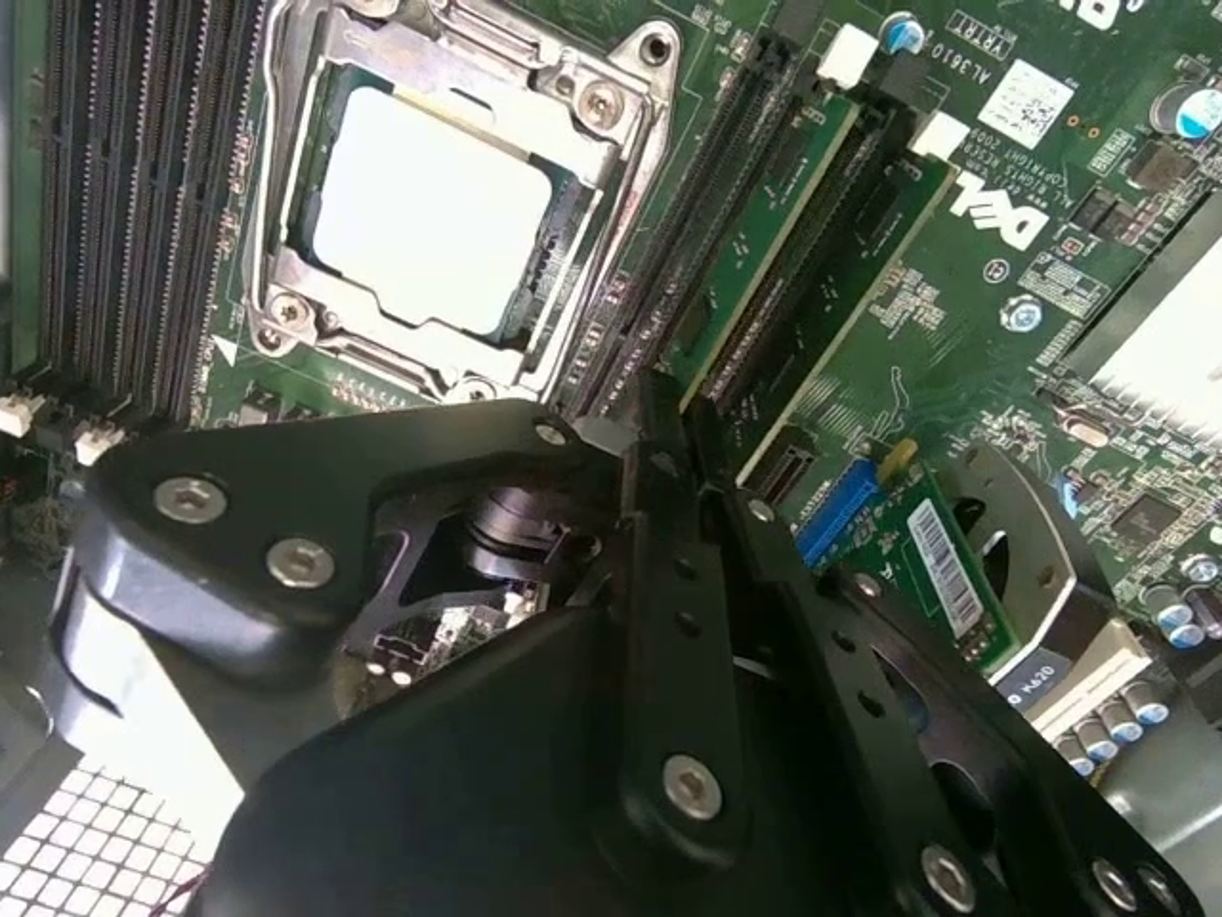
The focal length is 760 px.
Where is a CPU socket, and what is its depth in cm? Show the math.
Pixel: (472, 157)
Endpoints: (266, 171), (633, 222)
Apparent span = √((633 - 266)² + (222 - 171)²) = 371 px
Physical span ≈ 7.7 cm
Depth = focal length · physical span / apparent span = 760 · 7.7 / 371 = 15.8 cm
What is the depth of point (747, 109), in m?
0.14
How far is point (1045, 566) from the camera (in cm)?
12.2
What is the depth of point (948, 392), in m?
0.17
